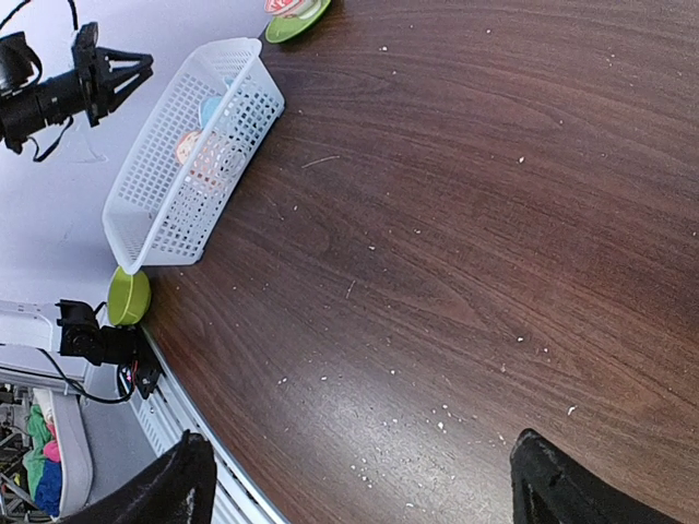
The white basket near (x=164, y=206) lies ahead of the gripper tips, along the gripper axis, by 0.324 m.
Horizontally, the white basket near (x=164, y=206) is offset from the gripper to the left.
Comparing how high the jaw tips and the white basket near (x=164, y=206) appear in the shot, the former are lower.
